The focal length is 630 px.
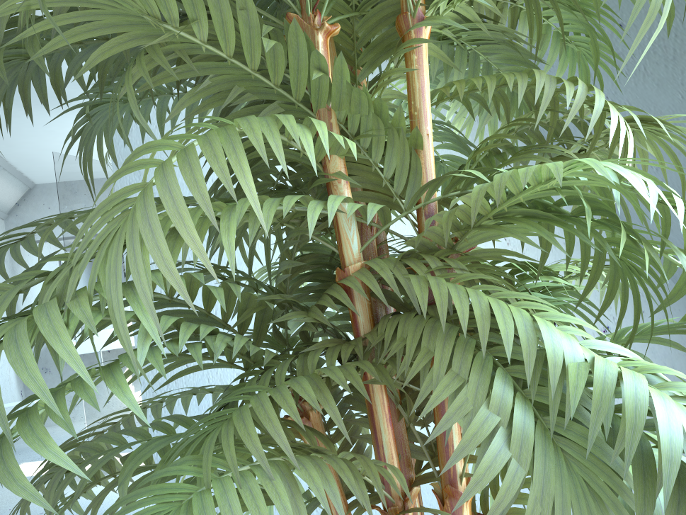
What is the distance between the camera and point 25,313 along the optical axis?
48 centimetres

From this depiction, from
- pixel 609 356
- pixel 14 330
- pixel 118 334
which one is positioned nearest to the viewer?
pixel 14 330

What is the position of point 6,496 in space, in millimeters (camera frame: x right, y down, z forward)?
(-834, 591, 1549)

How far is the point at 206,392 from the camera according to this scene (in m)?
0.77

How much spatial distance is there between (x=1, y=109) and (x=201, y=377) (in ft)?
2.85

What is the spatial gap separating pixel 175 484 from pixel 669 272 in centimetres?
58

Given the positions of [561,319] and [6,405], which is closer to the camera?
[561,319]

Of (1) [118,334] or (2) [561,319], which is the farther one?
(2) [561,319]

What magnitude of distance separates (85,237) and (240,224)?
0.60 ft

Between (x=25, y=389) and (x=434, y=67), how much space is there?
1317 millimetres

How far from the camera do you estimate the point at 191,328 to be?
0.55m

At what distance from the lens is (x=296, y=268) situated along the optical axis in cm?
75

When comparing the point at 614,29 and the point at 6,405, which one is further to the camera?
the point at 6,405

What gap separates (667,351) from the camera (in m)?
1.99

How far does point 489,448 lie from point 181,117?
148 centimetres

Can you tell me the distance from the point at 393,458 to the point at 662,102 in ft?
4.15

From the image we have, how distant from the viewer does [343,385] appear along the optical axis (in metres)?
0.51

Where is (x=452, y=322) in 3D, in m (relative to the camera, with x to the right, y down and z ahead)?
(0.10, 0.06, 0.58)

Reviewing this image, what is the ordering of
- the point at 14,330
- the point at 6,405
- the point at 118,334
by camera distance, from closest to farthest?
the point at 14,330
the point at 118,334
the point at 6,405

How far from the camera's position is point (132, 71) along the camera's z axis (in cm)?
58

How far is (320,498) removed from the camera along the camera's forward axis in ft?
1.45

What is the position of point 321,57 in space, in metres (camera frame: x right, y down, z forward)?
(-0.02, -0.18, 0.56)

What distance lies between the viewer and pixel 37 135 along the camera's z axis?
5.38ft
